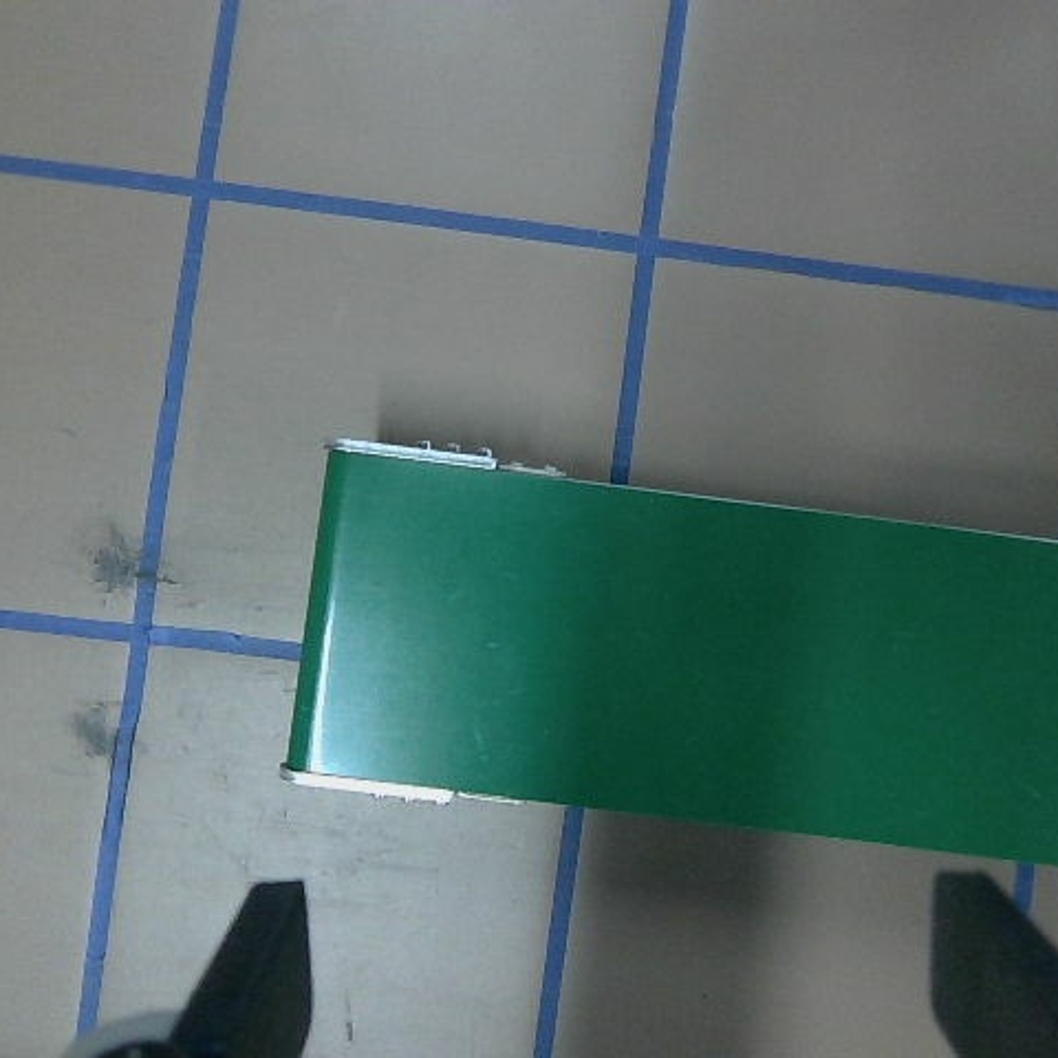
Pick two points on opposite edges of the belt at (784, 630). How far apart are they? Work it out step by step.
Real size ≈ 14.8 cm
Opposite edges: (757, 828), (801, 509)
Apparent size = √((801 − 757)² + (828 − 509)²) = 322 px
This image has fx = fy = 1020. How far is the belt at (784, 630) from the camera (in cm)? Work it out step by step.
Distance from the camera = focal length × real size / apparent size = 1020 × 14.8 / 322 = 46.9 cm
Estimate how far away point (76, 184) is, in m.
0.55
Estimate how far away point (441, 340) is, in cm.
54.6
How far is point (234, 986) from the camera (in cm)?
11.5
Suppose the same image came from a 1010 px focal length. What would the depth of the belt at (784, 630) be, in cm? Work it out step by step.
Distance from the camera = focal length × real size / apparent size = 1010 × 14.8 / 322 = 46.4 cm
